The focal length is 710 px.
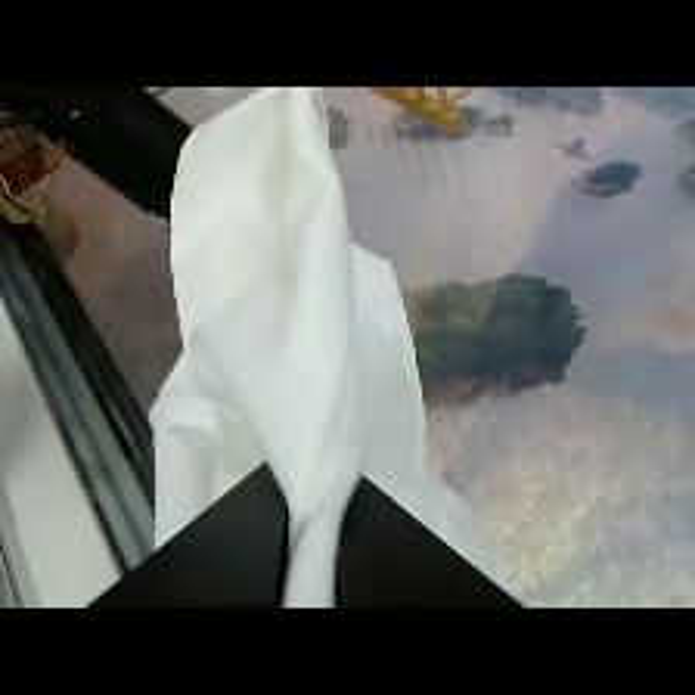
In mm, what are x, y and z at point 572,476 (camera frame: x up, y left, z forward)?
(-62, -184, 484)

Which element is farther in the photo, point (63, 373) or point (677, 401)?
point (63, 373)

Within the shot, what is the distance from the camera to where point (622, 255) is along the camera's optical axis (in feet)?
1.905

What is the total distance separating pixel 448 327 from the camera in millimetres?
601

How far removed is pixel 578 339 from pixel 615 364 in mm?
37

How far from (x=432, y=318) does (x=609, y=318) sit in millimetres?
140

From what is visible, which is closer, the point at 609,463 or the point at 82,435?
the point at 609,463

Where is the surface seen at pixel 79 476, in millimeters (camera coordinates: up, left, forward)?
(-80, 196, 627)

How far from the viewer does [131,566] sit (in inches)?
21.63

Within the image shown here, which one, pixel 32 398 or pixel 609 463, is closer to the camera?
pixel 609 463

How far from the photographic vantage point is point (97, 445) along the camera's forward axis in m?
0.645

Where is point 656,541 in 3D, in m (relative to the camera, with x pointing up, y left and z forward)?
(-0.096, -0.218, 0.439)

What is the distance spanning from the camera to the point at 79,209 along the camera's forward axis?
932 mm

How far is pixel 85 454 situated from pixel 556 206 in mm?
480

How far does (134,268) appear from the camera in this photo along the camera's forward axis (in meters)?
0.807

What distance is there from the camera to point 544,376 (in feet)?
1.771

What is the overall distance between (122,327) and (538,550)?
1.558 feet

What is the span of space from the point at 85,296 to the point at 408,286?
0.377 m

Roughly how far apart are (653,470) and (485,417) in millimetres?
119

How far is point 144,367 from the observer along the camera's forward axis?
694 mm

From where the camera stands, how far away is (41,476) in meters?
0.644
